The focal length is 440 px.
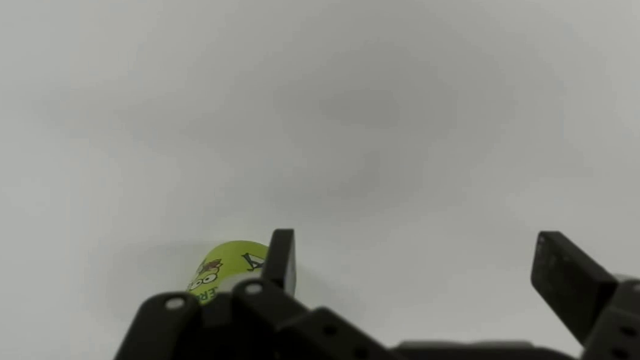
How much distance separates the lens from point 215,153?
1.115 ft

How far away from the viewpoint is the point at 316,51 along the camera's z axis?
0.988ft

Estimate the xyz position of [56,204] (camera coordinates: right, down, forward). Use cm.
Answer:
(-21.7, 2.0, 37.3)

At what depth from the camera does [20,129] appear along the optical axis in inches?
13.58

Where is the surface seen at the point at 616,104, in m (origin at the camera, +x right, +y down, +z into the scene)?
(0.203, -0.052, 0.300)

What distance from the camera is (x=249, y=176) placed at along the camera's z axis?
34.6 cm

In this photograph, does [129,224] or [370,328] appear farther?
[370,328]

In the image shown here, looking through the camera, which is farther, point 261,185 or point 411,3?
point 261,185

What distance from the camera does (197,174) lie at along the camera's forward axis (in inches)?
13.73

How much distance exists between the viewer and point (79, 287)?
41.3 centimetres

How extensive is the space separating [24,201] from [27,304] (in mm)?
119

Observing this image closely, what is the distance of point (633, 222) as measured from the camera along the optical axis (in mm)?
336

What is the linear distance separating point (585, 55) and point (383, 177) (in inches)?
6.16

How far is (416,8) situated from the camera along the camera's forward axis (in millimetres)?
286

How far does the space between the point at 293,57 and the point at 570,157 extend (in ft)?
0.69

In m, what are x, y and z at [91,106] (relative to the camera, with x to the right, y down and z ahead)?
(-0.166, -0.054, 0.331)

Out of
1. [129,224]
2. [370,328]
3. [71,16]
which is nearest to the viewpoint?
[71,16]

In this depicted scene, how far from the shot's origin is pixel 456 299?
380mm

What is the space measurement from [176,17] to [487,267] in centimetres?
30.1

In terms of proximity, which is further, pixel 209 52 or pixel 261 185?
pixel 261 185

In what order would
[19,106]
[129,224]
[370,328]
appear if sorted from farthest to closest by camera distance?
[370,328] → [129,224] → [19,106]

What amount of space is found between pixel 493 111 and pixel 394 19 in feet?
0.31

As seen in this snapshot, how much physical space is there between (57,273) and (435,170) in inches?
13.64
